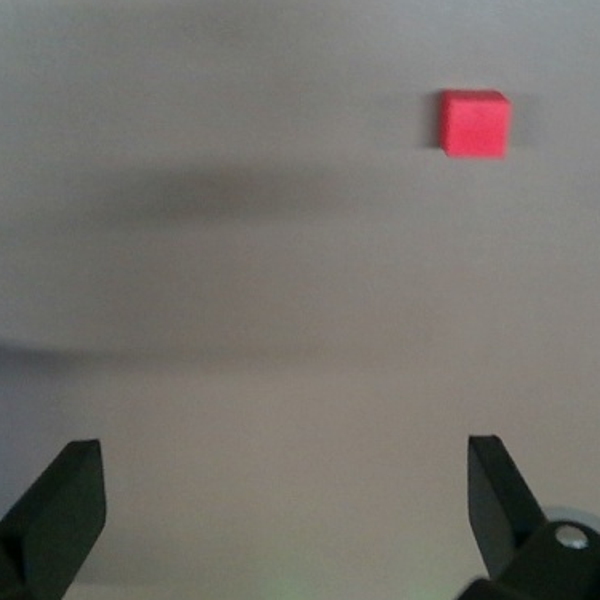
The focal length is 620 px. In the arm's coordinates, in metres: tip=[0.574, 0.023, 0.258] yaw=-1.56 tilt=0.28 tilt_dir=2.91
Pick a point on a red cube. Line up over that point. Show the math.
Red cube: pixel (474, 116)
Going straight down, the gripper lands at: (333, 158)
Gap right in the image ≈ 0.085 m
Gap up in the image ≈ 0.035 m
Image right, in the arm's axes = (cos(yaw), sin(yaw)) = (cos(-1.56), sin(-1.56)) = (0.011, -1.000)
Image up, in the arm's axes = (-sin(yaw), cos(yaw)) = (1.000, 0.011)
Move = gap right × image right + gap up × image up = 0.085 × (0.011, -1.000) + 0.035 × (1.000, 0.011) = (0.036, -0.085) m
Target = tip + move = (0.574, 0.023) + (0.036, -0.085) = (0.610, -0.062) m
Distance to move = √(0.036² + (-0.085)²) = 0.092 m
Lined up before the move (within 0.02 m)? 0.092 ≥ 0.02, so no
